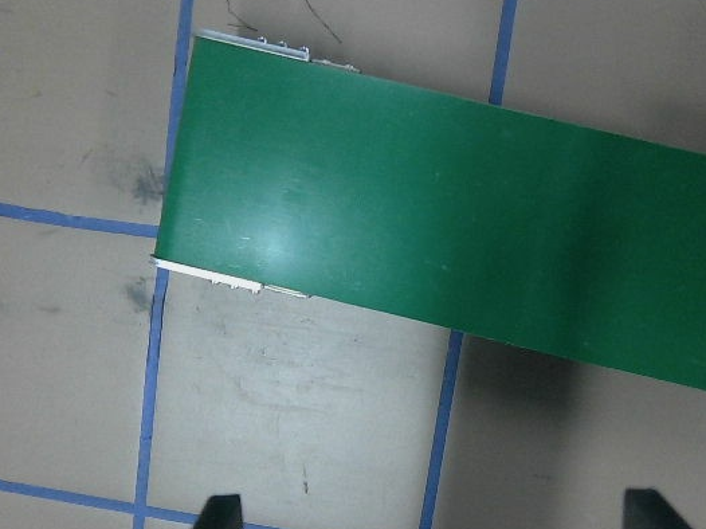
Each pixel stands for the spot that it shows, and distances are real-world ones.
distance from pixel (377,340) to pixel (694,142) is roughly 28.4 cm
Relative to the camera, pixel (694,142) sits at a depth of 45.6 cm.
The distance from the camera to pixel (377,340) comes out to 49.8 cm.
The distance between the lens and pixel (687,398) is 47.5 cm.
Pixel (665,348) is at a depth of 40.6 cm.
